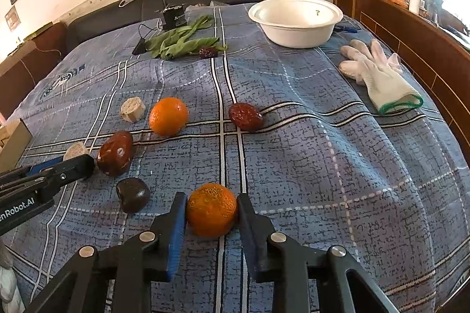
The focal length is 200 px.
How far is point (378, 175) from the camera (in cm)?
10.5
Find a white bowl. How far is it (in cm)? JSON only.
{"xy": [296, 16], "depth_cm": 28.0}
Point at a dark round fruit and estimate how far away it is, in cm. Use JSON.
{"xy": [133, 194], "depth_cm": 12.9}
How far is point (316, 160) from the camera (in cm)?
13.2
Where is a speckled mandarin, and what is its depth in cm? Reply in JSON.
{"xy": [211, 210], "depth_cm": 10.3}
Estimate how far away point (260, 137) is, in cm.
16.3
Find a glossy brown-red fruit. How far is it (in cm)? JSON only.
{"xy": [115, 153], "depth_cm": 14.9}
